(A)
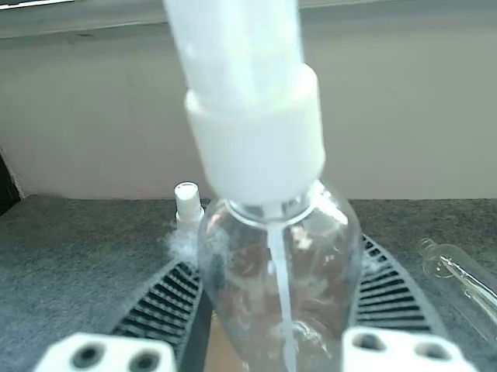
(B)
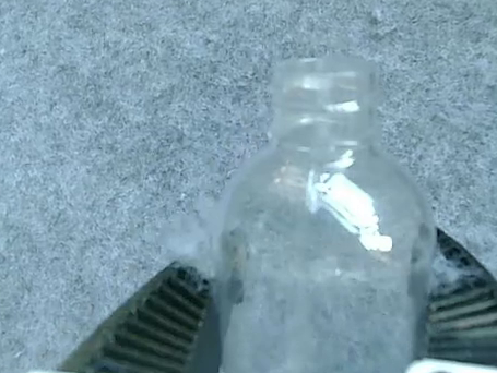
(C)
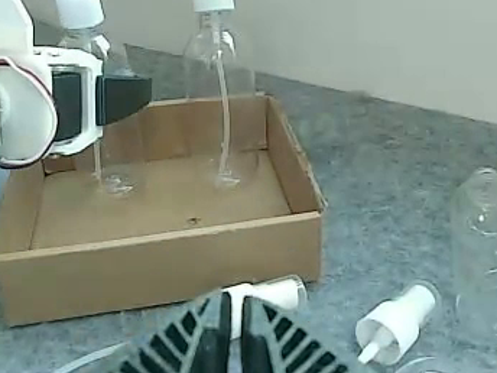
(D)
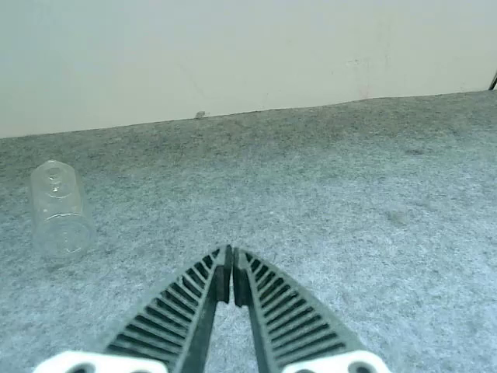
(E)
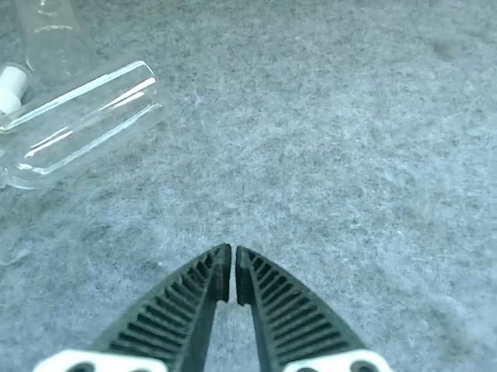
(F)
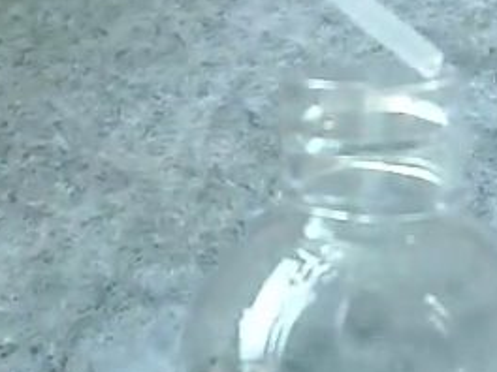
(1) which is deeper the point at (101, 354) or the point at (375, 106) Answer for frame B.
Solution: The point at (375, 106) is further.
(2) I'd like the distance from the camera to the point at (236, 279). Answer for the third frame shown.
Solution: 31.4 cm.
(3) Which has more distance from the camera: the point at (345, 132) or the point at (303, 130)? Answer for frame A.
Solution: The point at (345, 132), by depth.
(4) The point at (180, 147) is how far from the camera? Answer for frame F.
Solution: Approximately 29.7 cm.
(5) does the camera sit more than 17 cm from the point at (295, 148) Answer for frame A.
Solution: nope
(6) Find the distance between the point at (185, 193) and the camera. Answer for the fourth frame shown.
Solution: 32.0 cm.
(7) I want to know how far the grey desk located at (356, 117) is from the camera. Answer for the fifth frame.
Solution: About 21.5 cm.
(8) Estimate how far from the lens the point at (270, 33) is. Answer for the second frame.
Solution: I'd estimate 21.9 cm.
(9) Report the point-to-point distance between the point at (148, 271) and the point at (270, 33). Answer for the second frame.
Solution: Roughly 11.7 cm.
